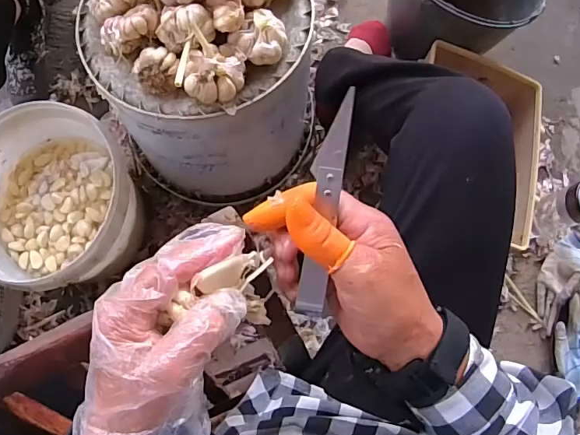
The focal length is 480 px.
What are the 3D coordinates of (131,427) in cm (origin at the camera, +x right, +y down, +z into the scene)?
(-8.3, 11.8, 23.8)

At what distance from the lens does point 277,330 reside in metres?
0.418

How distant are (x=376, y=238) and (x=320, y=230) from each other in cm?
4.0

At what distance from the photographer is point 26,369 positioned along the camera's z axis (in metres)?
0.313

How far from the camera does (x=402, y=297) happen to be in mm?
275

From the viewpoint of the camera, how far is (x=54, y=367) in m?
0.332

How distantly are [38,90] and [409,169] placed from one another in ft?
2.359

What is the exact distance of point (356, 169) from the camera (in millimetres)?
837

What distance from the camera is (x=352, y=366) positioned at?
329 millimetres

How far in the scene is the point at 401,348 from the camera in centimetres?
28.4

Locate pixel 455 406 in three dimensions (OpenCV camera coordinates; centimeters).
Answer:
(11.6, 12.4, 29.1)

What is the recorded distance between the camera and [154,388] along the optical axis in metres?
0.228

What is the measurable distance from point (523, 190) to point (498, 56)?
36.0 cm

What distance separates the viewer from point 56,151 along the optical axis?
2.253 feet

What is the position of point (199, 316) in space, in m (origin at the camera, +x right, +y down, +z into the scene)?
(-0.047, 0.053, 0.249)
